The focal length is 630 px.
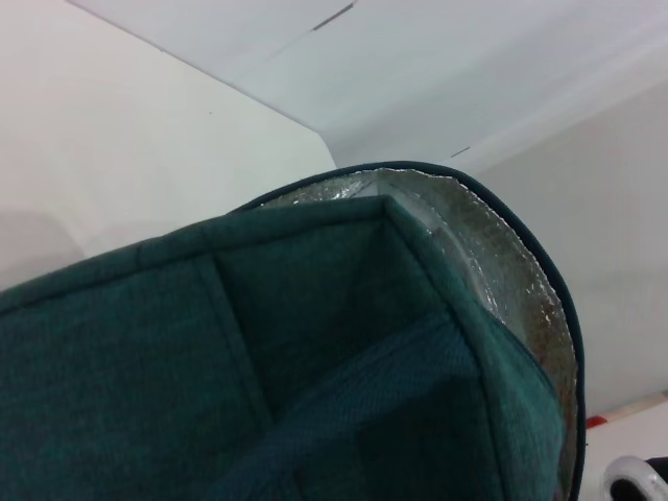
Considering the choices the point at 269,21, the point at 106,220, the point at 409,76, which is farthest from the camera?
the point at 409,76

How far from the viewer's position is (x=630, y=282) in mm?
1260

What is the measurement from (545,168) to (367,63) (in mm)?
732

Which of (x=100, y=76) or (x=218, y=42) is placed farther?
(x=218, y=42)

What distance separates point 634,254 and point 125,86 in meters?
1.10

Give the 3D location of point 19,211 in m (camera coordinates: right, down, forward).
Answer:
(-0.141, -0.019, 0.294)

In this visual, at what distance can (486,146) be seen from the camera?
3.820ft

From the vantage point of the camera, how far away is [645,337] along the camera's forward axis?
1.27 metres

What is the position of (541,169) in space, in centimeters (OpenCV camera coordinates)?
(42.8, -16.8, 128.1)

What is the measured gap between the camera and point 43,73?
1.186 feet

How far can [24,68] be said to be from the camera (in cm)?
34.8

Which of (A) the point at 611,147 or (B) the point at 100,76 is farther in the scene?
(A) the point at 611,147

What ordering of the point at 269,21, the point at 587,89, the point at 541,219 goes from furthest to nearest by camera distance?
the point at 541,219 > the point at 587,89 > the point at 269,21

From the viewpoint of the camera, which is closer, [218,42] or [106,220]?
[106,220]

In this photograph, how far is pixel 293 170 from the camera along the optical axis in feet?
2.24

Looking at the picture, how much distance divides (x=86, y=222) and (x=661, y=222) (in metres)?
1.18

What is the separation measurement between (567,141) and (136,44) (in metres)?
0.99

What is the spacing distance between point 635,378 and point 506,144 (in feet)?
1.78

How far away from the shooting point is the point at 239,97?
635 mm

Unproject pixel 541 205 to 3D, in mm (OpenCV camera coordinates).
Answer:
(430, -97, 1287)

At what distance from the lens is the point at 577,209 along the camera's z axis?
1.27m

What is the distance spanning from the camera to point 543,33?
29.93 inches

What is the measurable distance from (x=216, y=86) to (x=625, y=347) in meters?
1.04
